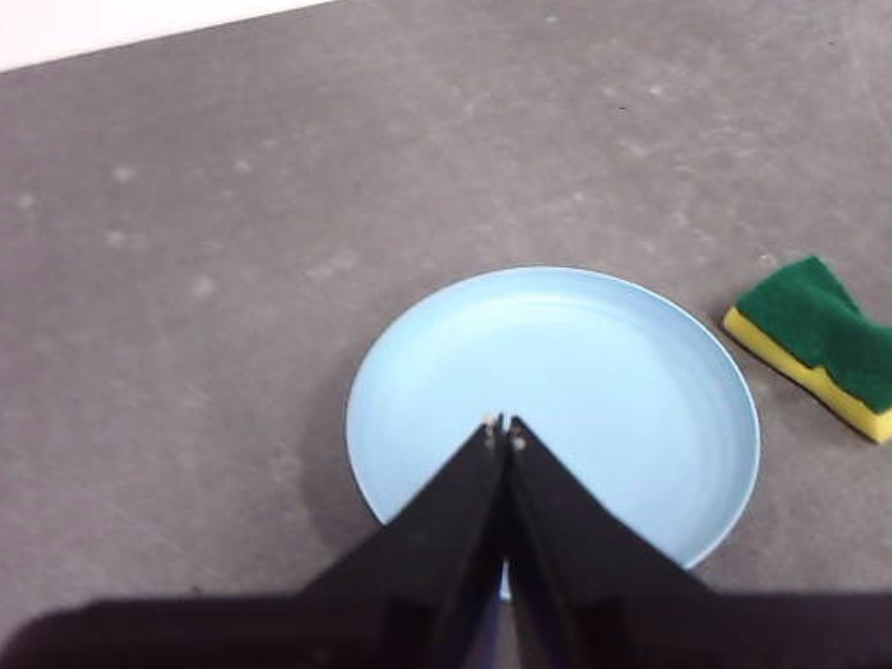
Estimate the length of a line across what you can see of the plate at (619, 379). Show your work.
Real span ≈ 20.5 cm
Edges: (355, 377), (759, 436)
Span in the image = √((759 − 355)² + (436 − 377)²) = 408 px
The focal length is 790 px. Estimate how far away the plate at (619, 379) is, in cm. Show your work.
Distance = focal length × real span ÷ span in the image = 790 × 20.5 ÷ 408 = 39.7 cm
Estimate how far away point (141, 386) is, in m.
0.43
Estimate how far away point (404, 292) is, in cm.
49.2
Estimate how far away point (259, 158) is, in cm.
59.7
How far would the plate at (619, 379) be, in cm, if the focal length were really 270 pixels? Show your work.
Distance = focal length × real span ÷ span in the image = 270 × 20.5 ÷ 408 = 13.6 cm
